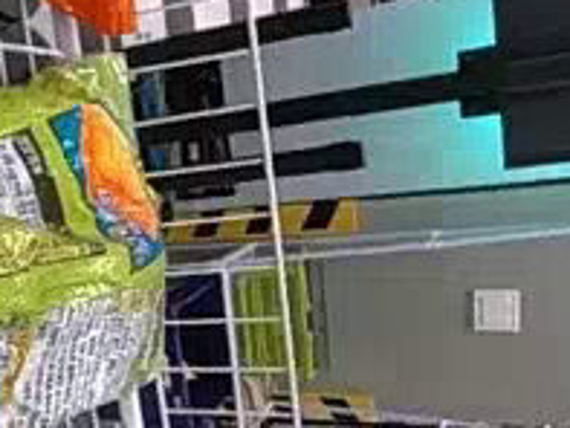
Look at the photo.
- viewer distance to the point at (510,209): 1.89 m
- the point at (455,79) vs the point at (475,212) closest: the point at (455,79)
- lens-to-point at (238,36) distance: 1.49 m
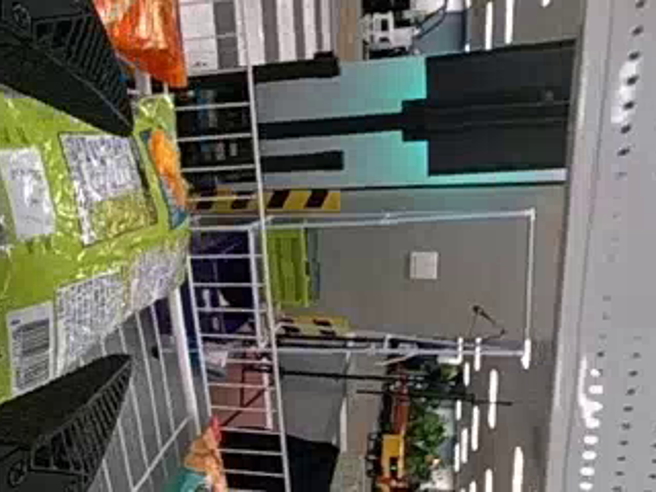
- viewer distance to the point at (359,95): 2.10 m
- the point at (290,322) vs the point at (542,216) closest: the point at (542,216)
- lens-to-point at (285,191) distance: 2.13 m
